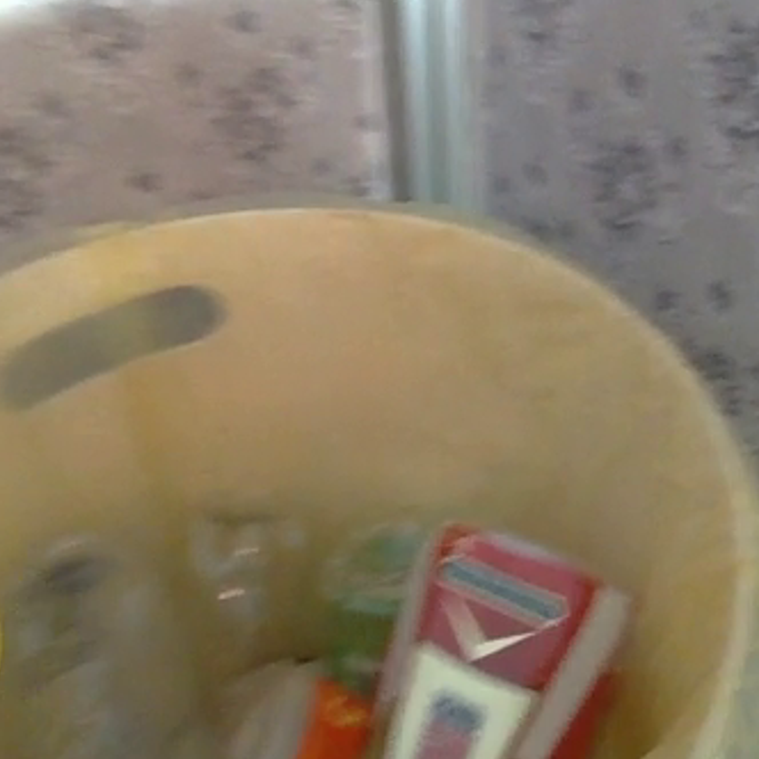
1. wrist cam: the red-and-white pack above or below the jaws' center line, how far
Estimate: 14.4 centimetres down.
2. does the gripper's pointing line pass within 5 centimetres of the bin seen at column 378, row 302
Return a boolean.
false
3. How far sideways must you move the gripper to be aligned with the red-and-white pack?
1.9 centimetres to the right, more or less.
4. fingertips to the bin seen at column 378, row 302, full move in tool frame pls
The gripper should go 1.8 centimetres to the left, 9.3 centimetres down and 23.6 centimetres forward.
